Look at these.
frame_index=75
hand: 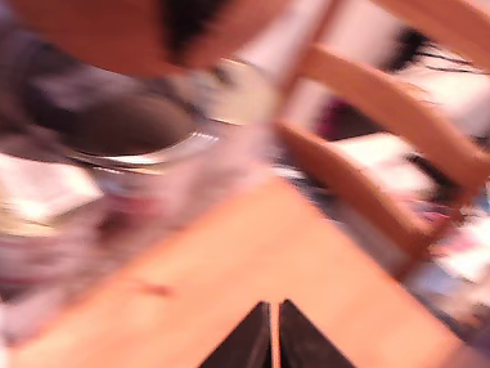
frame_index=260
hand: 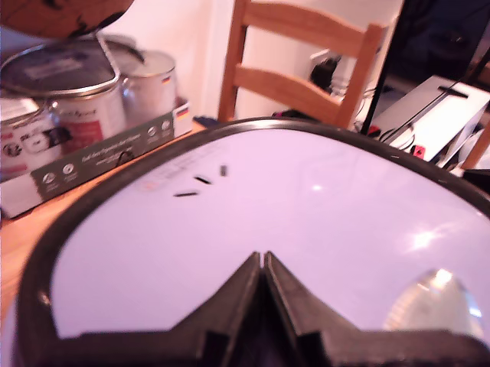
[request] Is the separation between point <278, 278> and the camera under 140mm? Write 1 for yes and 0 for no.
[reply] 1
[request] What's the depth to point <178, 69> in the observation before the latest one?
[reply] 431mm
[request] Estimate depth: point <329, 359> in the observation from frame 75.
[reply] 100mm
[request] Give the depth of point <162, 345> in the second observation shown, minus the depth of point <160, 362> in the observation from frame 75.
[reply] -434mm
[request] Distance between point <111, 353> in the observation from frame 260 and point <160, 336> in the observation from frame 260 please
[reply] 8mm
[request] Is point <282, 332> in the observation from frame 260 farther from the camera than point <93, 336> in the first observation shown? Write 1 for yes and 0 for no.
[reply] 0
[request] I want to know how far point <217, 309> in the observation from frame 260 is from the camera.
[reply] 89mm
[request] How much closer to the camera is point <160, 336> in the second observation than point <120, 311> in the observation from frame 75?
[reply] 455mm
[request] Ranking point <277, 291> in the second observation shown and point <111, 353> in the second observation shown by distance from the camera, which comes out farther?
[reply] point <277, 291> in the second observation shown
